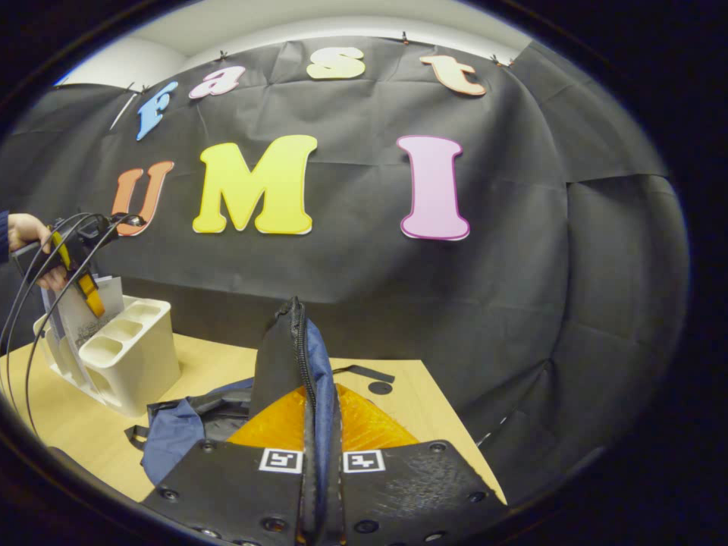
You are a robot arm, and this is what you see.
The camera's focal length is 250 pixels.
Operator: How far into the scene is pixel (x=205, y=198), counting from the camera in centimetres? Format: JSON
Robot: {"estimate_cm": 55.4}
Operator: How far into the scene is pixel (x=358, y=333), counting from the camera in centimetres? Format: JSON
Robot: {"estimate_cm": 61.0}
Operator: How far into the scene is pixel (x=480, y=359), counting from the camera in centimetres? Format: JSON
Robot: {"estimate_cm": 61.5}
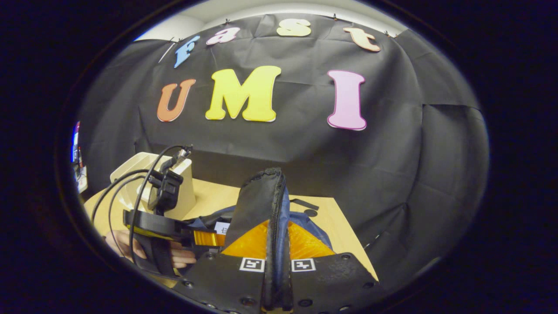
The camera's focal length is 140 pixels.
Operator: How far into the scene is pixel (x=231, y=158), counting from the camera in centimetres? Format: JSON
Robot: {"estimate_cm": 62.1}
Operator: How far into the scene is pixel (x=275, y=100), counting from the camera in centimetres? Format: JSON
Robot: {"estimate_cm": 51.8}
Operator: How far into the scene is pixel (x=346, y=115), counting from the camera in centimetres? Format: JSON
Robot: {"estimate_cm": 47.7}
